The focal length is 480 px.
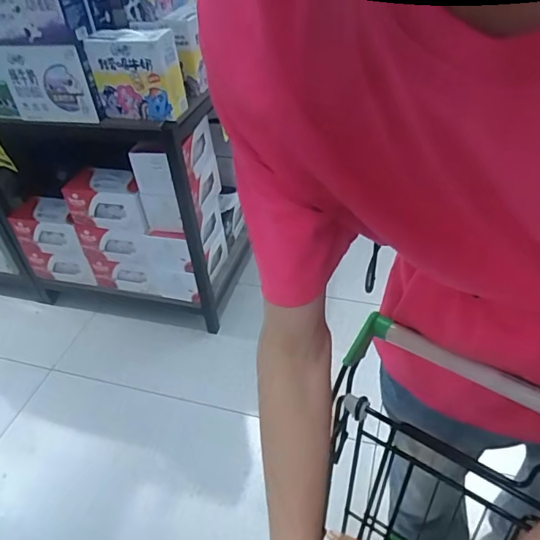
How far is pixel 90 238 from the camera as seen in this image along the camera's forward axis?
1.67 metres

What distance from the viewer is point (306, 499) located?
1.488 ft

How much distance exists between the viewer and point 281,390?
459mm

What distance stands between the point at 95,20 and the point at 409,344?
1187mm

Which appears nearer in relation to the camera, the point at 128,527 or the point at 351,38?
the point at 351,38

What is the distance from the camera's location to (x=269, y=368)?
1.530 feet

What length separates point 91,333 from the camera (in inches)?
76.86

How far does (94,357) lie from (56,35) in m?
1.15

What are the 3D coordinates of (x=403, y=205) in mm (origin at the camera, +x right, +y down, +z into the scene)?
(98, -47, 353)

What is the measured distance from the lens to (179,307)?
5.811ft

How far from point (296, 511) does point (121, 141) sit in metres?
1.21

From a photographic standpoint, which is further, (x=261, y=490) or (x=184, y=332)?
(x=184, y=332)

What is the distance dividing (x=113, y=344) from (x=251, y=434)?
73.3cm

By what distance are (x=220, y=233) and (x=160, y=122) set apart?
590 mm

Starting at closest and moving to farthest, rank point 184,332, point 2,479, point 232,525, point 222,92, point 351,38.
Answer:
point 351,38
point 222,92
point 232,525
point 2,479
point 184,332

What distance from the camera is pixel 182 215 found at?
58.23 inches

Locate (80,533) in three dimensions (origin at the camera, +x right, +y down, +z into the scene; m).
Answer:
(-0.530, 0.736, 1.351)

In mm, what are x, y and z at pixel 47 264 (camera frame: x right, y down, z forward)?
(-857, -21, 1854)

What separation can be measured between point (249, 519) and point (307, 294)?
1.15 m

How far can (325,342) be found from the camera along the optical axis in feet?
1.54

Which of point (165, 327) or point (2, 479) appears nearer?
point (2, 479)

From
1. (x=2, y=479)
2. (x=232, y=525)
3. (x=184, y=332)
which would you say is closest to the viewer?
(x=232, y=525)

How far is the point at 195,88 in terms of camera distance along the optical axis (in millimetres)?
1421
